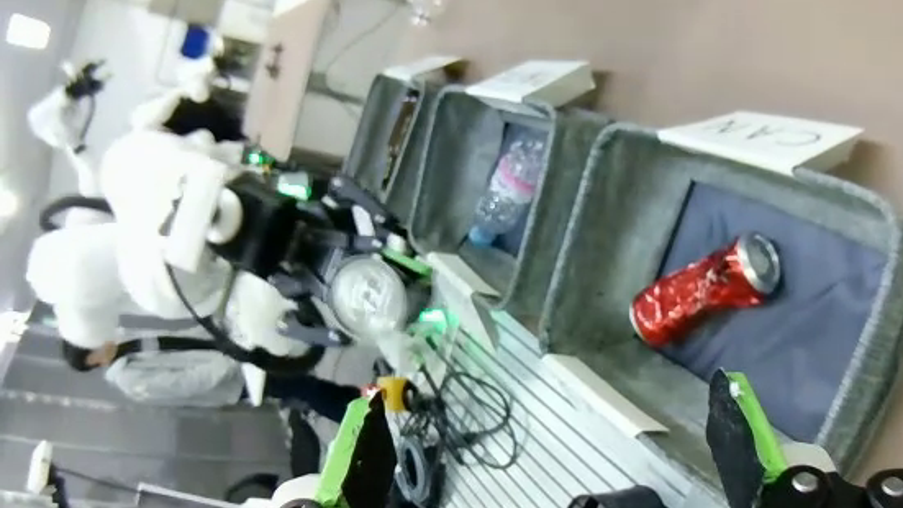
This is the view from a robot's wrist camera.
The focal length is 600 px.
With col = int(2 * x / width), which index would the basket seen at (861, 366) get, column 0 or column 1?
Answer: Column 1
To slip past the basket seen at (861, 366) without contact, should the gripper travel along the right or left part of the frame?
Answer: Left
